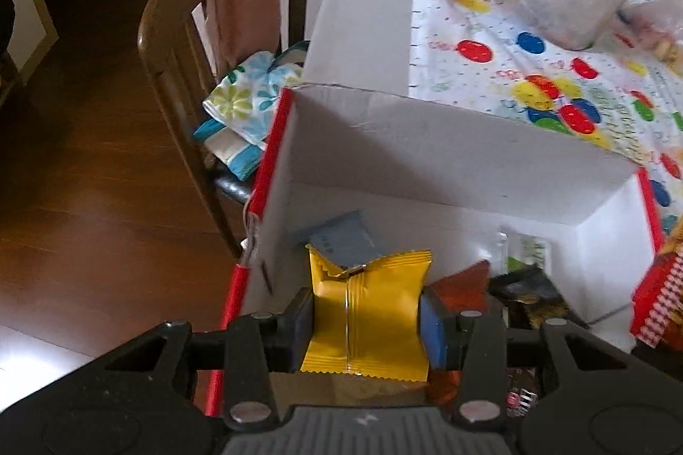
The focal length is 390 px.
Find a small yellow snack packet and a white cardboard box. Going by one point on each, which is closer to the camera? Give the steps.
Small yellow snack packet: at (365, 306), depth ≈ 13.5 cm
White cardboard box: at (435, 177), depth ≈ 30.3 cm
Depths: 13.5 < 30.3
Closer: small yellow snack packet
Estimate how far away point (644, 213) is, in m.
0.245
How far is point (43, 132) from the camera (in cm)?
113.4
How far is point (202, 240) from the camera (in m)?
1.046
